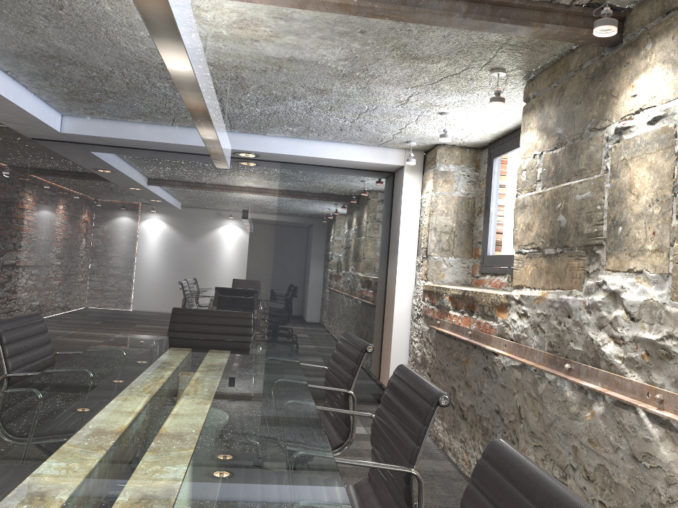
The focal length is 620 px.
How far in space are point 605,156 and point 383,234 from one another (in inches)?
124

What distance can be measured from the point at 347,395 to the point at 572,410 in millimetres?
876

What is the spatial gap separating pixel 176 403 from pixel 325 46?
1.78 m

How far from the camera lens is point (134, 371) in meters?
2.26

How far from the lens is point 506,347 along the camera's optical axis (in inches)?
119

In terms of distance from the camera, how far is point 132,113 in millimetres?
4511

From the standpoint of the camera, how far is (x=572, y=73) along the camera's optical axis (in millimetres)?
2636

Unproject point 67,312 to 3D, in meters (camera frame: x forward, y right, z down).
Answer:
(5.12, -2.23, 0.48)

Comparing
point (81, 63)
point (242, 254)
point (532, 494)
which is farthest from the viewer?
point (242, 254)

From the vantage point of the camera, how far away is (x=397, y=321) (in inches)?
198

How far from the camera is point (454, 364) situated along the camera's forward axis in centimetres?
384

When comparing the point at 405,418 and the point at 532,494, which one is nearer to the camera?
the point at 532,494

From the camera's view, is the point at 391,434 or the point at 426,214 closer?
the point at 391,434

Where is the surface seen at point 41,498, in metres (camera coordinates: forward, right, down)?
(1.06, -0.50, 0.41)

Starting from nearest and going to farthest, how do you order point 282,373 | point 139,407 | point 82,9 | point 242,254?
point 139,407 < point 282,373 < point 82,9 < point 242,254

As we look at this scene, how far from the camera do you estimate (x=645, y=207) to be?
2052 mm

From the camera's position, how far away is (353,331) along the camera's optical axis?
538cm

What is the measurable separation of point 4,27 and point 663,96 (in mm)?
2832

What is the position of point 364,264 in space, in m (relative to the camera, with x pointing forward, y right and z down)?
(5.40, 0.23, 0.09)

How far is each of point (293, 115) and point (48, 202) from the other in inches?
91.3

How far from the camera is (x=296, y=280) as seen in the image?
533cm

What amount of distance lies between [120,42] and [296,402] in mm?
2054

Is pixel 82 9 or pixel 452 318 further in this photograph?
pixel 452 318
